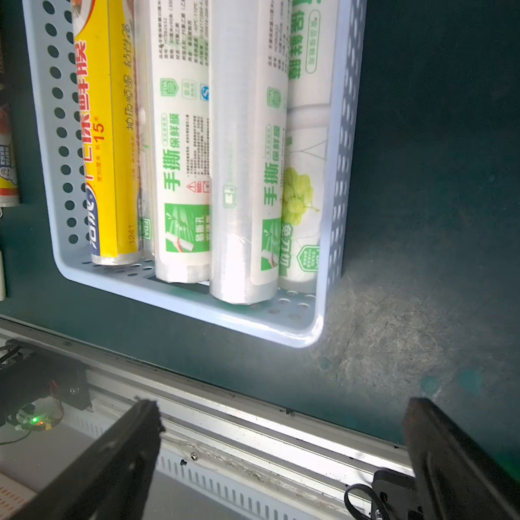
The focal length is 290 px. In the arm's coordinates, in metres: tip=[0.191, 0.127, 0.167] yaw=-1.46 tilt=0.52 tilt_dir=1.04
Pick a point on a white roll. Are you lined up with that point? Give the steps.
White roll: at (248, 26)
Where the gripper would land: (362, 292)
Offset right in the picture ≈ -0.052 m
Offset up in the picture ≈ 0.153 m
Picture right, in the arm's axes = (cos(yaw), sin(yaw)) = (cos(-1.46), sin(-1.46)) = (0.111, -0.994)
Picture up, in the arm's axes = (-sin(yaw), cos(yaw)) = (0.994, 0.111)
Move = offset right × picture right + offset up × picture up = -0.052 × (0.111, -0.994) + 0.153 × (0.994, 0.111) = (0.146, 0.069) m
Target = tip + move = (0.191, 0.127) + (0.146, 0.069) = (0.337, 0.196) m
Distance to move = √(0.146² + 0.069²) = 0.161 m
Lined up (within 0.02 m)? 0.161 ≥ 0.02, so no
